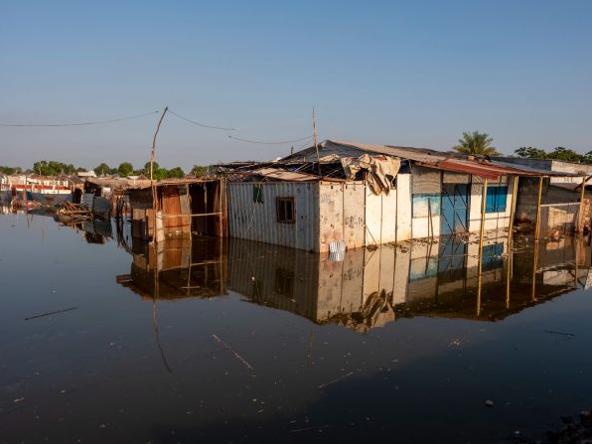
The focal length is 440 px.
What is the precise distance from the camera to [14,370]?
6.73 meters

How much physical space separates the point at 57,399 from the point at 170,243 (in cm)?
1353

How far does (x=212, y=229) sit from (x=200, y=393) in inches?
619

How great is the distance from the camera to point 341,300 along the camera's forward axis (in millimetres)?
10390

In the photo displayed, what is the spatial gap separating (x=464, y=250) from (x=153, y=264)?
11634mm

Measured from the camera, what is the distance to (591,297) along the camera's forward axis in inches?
428

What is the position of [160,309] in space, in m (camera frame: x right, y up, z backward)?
(-2.99, -1.93, -9.75)

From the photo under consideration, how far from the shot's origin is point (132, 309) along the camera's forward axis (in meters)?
9.72

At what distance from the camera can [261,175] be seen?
60.7 feet

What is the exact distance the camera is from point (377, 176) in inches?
670

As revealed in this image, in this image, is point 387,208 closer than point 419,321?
No

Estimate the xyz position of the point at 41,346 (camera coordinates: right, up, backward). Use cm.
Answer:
(-440, -214, -767)

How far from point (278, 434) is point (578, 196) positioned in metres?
23.1

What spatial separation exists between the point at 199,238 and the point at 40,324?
39.0ft

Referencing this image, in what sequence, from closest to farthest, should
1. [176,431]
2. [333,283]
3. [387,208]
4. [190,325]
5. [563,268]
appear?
[176,431] < [190,325] < [333,283] < [563,268] < [387,208]

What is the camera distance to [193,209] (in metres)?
22.2

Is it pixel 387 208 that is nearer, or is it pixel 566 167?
pixel 387 208

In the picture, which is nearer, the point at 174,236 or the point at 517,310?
the point at 517,310

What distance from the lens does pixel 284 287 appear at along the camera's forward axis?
38.0 feet

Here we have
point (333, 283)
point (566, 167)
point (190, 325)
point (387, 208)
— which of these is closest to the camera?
point (190, 325)

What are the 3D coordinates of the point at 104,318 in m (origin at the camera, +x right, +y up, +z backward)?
(-3.93, -1.98, -9.11)

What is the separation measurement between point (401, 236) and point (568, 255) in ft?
20.5

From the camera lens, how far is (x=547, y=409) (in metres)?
5.46
